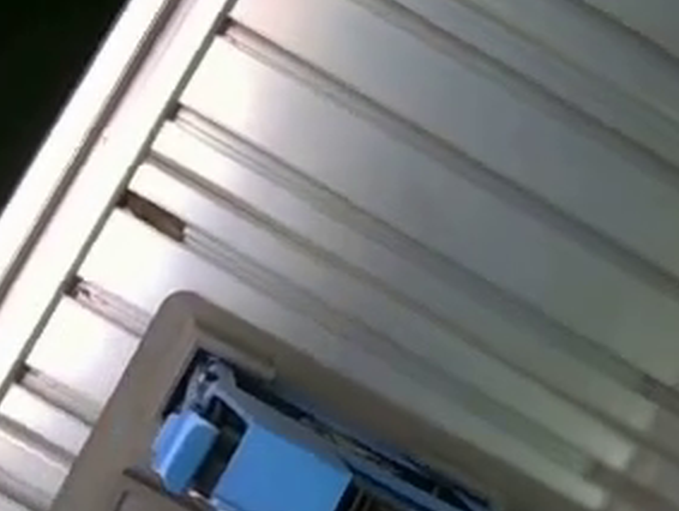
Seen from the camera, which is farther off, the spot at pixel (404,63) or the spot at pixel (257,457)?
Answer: the spot at pixel (404,63)
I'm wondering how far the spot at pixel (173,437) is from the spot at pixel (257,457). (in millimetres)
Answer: 20 mm
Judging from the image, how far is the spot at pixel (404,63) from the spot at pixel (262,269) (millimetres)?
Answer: 101 mm
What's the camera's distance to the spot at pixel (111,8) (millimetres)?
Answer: 1167 mm
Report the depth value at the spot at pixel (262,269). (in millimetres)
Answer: 376 mm
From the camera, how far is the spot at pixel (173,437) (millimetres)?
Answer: 216 mm
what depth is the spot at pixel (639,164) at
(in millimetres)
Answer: 396 mm
